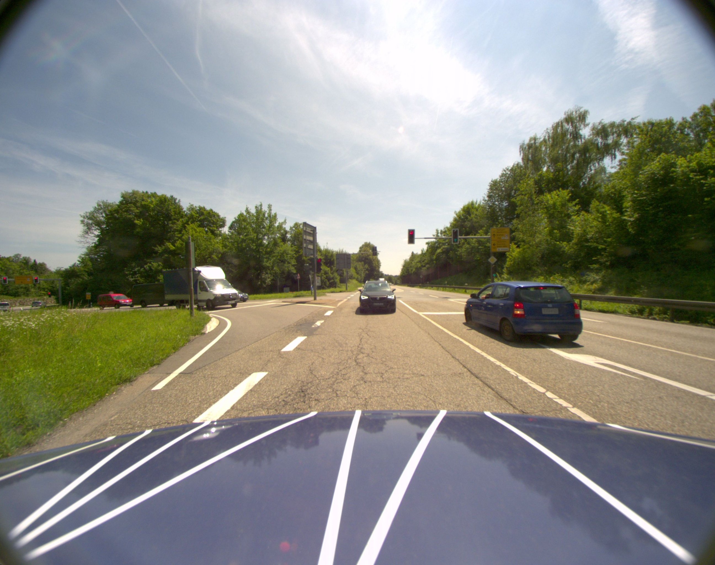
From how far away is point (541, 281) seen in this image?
19672mm

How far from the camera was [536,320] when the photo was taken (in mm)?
5692

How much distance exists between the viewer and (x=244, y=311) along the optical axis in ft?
52.2

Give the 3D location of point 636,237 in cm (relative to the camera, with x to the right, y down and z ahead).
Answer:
(1548, -268, 1399)

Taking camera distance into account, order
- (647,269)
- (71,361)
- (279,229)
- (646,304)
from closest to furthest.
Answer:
(71,361), (646,304), (647,269), (279,229)

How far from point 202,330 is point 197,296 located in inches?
450

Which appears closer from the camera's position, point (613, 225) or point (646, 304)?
point (646, 304)

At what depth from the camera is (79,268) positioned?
57888 millimetres

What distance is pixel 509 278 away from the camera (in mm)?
25883

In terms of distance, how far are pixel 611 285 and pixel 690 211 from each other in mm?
4470

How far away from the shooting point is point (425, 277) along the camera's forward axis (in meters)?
61.0

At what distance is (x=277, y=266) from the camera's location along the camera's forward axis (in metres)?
44.2

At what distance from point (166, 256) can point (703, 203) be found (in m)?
66.5

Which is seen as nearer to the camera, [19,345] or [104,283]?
[19,345]

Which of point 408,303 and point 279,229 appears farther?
point 279,229

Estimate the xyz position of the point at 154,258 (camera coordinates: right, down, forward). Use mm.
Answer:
(-41363, -5472, 50689)

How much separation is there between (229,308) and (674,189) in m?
26.0

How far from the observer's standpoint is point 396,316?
11.1m

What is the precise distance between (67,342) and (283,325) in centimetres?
604

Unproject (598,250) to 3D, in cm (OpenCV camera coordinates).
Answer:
(1642, -239, 1722)

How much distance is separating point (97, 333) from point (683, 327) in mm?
19951

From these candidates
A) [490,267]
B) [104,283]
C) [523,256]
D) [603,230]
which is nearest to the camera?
[603,230]

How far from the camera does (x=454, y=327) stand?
27.9 feet
